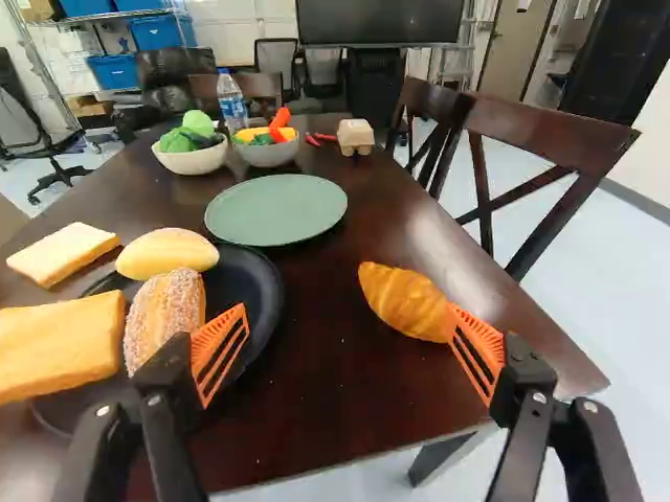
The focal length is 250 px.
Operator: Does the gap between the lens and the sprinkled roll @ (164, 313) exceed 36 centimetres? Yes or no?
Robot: No
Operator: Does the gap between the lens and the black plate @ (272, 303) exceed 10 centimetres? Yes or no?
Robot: Yes
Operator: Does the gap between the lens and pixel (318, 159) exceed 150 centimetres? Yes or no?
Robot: No
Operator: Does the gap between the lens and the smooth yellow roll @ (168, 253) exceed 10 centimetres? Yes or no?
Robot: Yes
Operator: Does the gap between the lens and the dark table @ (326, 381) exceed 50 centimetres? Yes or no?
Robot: No
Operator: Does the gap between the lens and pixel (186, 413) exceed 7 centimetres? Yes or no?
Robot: Yes
